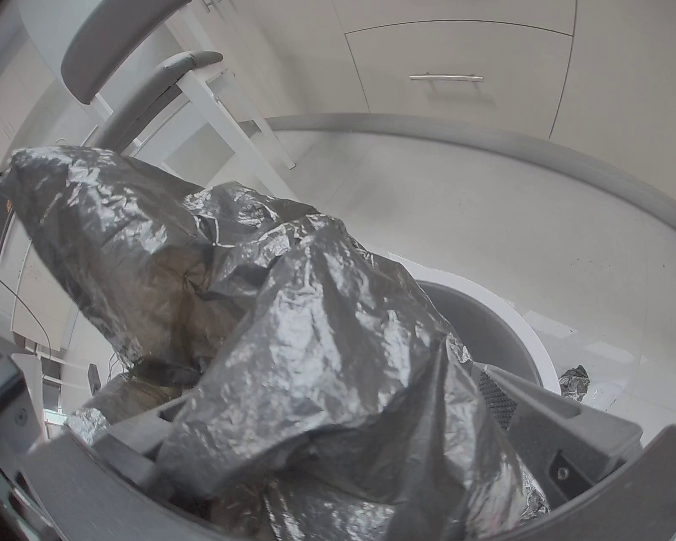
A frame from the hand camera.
the spot at pixel (537, 164) z-depth = 14.9 in
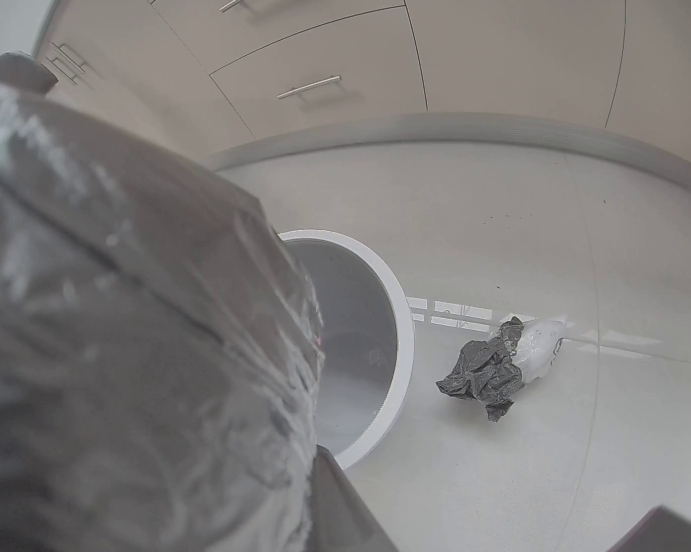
the spot at pixel (341, 381) z-depth = 15.9 in
